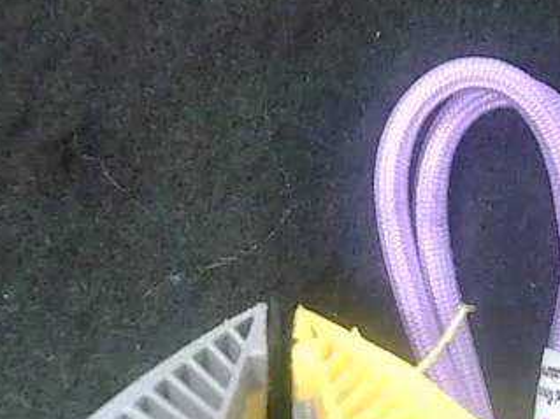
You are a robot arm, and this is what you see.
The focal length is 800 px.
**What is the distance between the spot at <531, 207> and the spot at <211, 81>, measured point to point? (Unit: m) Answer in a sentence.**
The segment joining the spot at <531, 207> and the spot at <211, 81> has a length of 0.059 m.

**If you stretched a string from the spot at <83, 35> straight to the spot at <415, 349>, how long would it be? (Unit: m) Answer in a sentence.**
The vector from the spot at <83, 35> to the spot at <415, 349> has a length of 0.078 m.

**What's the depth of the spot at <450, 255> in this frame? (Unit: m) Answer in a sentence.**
The image puts the spot at <450, 255> at a depth of 0.133 m.

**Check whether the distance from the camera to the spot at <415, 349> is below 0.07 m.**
Nope.

